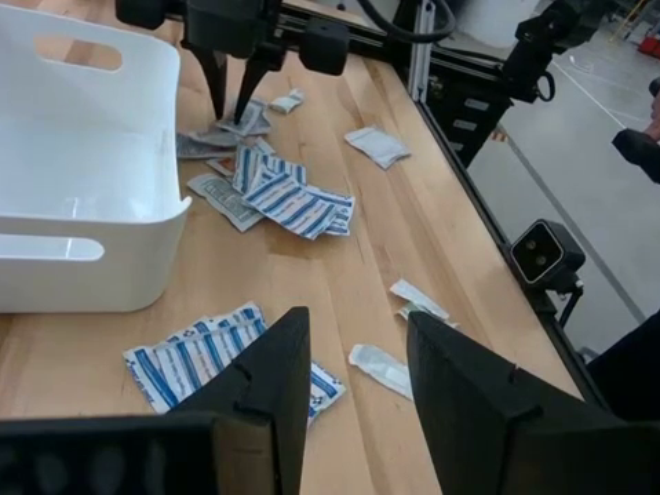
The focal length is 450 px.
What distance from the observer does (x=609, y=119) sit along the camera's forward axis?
3.672 m

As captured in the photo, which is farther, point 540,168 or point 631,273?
point 540,168

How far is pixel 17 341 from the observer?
22.4cm

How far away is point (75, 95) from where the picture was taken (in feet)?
1.079

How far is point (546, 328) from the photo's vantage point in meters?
0.372

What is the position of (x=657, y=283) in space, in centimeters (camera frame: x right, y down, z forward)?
(161.4, 17.7, 219.8)

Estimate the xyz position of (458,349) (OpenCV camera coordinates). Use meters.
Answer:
(0.024, 0.019, 0.083)

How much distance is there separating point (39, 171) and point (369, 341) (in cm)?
25.4

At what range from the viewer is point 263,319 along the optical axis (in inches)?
11.06

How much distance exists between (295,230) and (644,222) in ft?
9.679

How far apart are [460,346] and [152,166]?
0.314 metres

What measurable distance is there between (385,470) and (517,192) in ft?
7.841

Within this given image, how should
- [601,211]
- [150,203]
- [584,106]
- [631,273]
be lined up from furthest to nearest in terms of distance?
[584,106] > [601,211] > [631,273] > [150,203]

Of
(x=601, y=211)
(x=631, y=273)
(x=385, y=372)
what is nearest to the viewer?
(x=385, y=372)

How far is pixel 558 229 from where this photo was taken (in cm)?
38.2

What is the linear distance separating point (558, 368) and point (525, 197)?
2.241 meters

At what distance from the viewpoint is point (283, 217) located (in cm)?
34.2

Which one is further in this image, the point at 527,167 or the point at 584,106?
the point at 584,106

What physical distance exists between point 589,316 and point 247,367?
2091 mm

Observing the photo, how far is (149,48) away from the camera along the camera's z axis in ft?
1.053

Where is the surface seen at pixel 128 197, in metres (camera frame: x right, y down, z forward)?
(-0.143, -0.035, 0.315)

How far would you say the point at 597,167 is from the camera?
2.969 metres

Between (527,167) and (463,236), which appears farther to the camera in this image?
(527,167)
